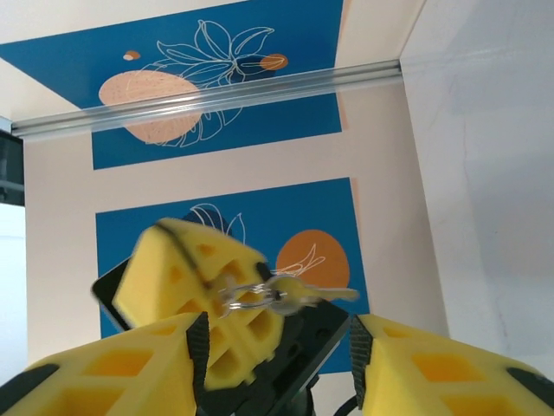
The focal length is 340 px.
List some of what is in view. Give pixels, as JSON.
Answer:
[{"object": "key ring", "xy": [252, 297]}]

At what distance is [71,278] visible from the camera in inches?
32.07

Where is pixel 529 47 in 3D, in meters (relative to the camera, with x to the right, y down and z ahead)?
(0.246, -0.156, 0.326)

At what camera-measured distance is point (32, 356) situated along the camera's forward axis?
0.805m

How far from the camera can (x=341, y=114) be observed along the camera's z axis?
789mm

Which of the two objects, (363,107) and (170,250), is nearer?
(170,250)

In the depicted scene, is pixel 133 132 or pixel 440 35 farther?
pixel 133 132

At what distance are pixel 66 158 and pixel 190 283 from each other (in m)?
0.909

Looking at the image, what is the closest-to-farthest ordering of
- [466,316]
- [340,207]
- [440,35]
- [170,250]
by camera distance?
[170,250]
[440,35]
[466,316]
[340,207]

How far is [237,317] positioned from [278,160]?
2.256 feet

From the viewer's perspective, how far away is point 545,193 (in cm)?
33.0

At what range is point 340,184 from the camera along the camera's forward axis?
0.768 meters

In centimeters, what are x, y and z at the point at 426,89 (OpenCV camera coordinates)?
(26.3, -20.6, 58.8)

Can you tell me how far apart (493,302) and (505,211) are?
0.138 metres

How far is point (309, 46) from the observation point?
677 mm

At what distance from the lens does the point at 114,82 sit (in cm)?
72.4

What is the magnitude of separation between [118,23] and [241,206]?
421mm

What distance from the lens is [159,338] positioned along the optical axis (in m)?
0.075
